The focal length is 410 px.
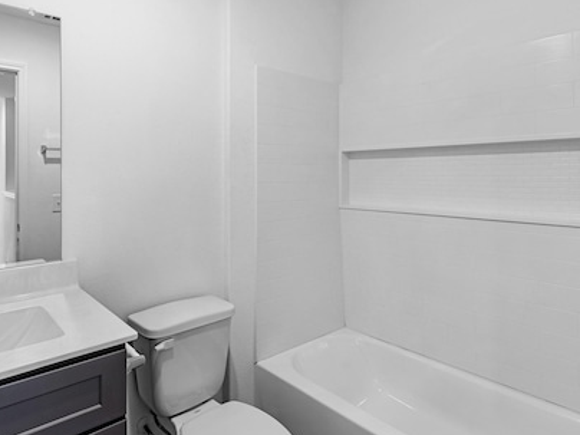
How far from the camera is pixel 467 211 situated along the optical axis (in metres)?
2.22

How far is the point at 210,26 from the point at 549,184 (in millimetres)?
1736

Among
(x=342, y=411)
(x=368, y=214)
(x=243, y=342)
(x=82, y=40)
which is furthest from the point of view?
(x=368, y=214)

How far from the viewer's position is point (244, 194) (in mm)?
2093

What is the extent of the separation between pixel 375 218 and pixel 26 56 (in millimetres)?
1978

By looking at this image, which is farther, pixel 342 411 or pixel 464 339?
pixel 464 339

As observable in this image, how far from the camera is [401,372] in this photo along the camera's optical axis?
2.40 metres

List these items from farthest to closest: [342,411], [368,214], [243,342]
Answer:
1. [368,214]
2. [243,342]
3. [342,411]

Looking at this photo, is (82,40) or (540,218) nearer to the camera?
(82,40)

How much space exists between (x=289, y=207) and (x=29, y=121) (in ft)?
4.49

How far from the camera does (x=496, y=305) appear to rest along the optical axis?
2.13m

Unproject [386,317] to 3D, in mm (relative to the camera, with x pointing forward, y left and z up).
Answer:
(2528, -545, -577)

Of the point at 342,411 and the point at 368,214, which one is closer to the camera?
the point at 342,411

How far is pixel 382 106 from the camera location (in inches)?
95.5

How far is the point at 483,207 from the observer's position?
7.14 feet

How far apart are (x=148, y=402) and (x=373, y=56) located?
7.27ft

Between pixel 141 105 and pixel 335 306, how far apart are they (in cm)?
170

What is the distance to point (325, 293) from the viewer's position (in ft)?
8.44

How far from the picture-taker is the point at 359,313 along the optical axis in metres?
2.65

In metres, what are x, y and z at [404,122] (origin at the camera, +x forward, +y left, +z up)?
(2.35, -0.63, 0.54)

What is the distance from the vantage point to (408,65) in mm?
2314

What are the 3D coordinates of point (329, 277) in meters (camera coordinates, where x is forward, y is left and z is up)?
(2.60, -0.23, -0.36)

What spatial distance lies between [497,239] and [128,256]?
1.72 meters
